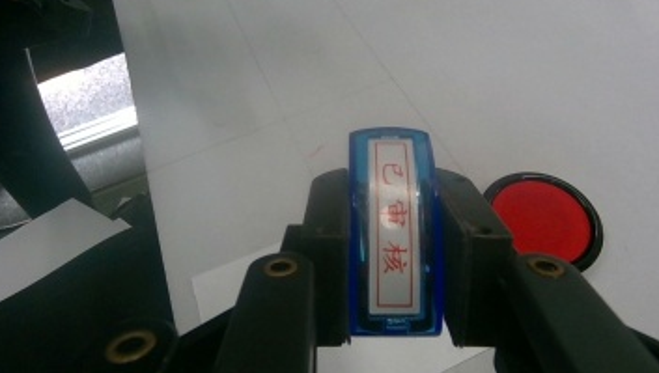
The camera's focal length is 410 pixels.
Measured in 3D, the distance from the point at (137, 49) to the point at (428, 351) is 0.354 m.
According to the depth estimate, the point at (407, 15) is 0.360 m from the camera.
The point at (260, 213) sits 0.269 m from the camera.
